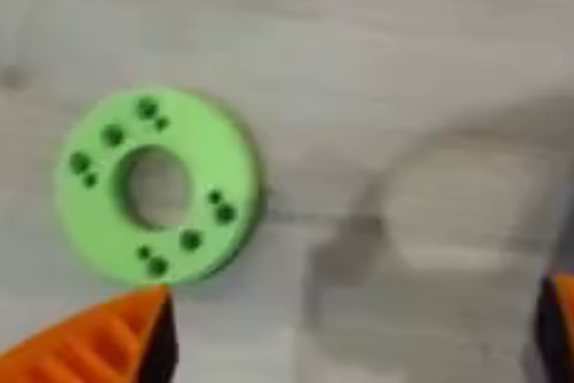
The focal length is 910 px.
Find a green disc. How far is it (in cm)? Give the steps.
Pixel: (165, 120)
Opposite edges: (55, 185), (259, 185)
Size in the image = 259 − 55 = 204 px
True size ≈ 9.1 cm
Depth = focal length × true size / size in the image = 910 × 9.1 / 204 = 40.6 cm
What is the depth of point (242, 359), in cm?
42.1
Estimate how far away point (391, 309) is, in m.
0.411
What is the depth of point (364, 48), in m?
0.403
